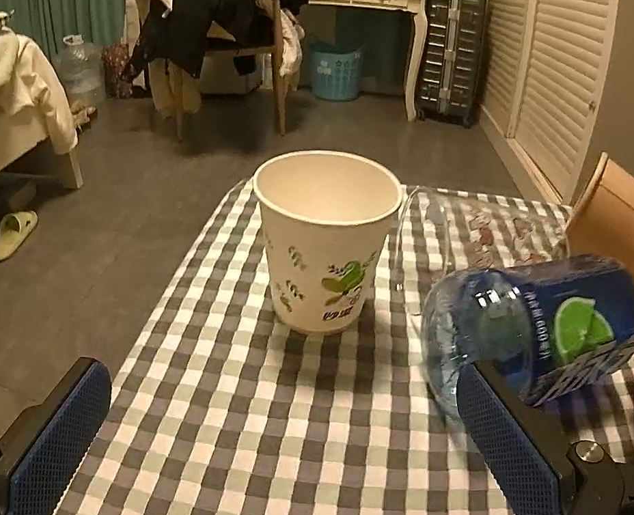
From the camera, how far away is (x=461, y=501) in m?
0.148

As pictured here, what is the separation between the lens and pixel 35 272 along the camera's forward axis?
38.06 inches

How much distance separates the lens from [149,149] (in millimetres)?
1614

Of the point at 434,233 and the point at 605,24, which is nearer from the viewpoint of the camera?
the point at 434,233

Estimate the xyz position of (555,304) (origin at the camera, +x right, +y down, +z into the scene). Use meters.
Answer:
(0.101, 0.020, 0.156)

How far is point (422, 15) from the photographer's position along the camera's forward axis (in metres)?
1.725

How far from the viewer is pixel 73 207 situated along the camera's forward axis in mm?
1234

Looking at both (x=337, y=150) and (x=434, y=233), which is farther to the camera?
(x=337, y=150)

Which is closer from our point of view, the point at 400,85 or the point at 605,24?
the point at 605,24

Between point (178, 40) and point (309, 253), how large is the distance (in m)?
1.396

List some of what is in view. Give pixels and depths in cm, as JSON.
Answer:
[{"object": "white paper cup", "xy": [326, 244], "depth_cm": 17.8}, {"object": "checked tablecloth", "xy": [299, 513], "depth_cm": 14.4}]

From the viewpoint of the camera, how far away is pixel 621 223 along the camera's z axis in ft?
0.732

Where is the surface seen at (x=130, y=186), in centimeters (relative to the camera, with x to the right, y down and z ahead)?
(-65.5, -25.0, 136.7)

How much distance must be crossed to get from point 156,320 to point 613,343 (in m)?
0.238

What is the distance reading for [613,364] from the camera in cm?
16.9

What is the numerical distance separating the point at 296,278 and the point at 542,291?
0.112 meters

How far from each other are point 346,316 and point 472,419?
11.9 centimetres

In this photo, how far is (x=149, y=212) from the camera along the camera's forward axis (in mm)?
1237
